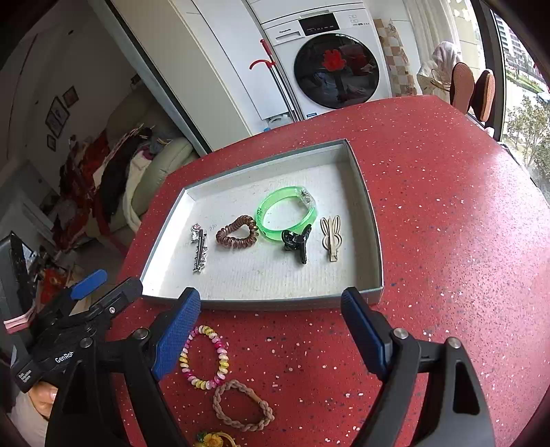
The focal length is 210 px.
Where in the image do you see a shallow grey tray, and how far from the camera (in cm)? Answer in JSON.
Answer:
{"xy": [373, 220], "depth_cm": 16.5}

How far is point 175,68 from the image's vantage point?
2.338ft

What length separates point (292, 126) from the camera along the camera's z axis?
1.366 feet

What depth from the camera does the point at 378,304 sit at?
0.15m

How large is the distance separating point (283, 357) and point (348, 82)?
1.30 m

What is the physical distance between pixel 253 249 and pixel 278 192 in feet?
0.26

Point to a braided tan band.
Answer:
(242, 406)

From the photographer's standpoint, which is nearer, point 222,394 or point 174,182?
point 222,394

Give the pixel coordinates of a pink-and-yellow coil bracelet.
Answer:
[205,358]

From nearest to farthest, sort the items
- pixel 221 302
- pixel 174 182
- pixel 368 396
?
pixel 368 396, pixel 221 302, pixel 174 182

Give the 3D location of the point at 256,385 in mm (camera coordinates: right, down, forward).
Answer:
(-11, 133, 152)

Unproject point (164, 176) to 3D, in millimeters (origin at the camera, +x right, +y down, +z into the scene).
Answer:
(-489, -275, 881)

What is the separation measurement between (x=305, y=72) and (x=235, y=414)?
52.65 inches

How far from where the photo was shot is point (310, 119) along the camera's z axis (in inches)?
16.13

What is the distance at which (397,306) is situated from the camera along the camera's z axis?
0.15 meters

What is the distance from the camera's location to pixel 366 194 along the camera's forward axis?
185 mm

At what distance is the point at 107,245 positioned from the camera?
1190 mm

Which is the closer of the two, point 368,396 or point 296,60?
point 368,396

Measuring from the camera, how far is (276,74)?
2.679 feet

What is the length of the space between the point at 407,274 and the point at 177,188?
492 mm
